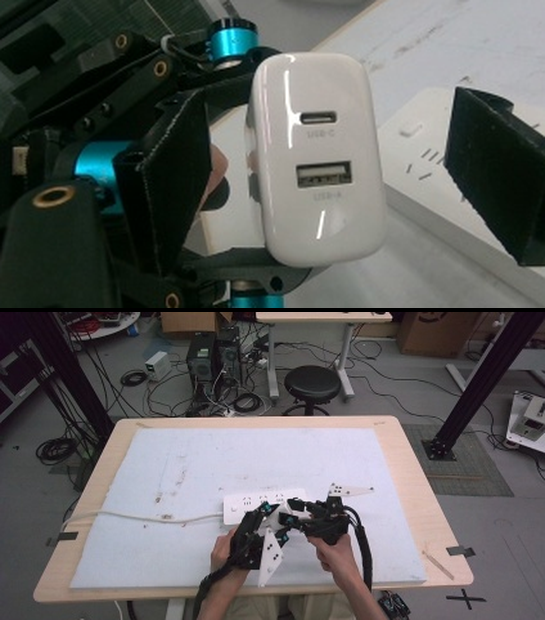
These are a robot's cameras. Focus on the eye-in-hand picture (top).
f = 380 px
Measured in 3D, the distance from point <498, 154> to the charger located at <317, 161> is 40 mm.
As the crow flies, point <396, 220> to point <504, 188> is 164 mm.
Going straight from point <263, 148> to point <329, 290> covers 172 mm.
Looking at point <498, 154> and point <395, 2>, the camera sits closer to point <498, 154>.
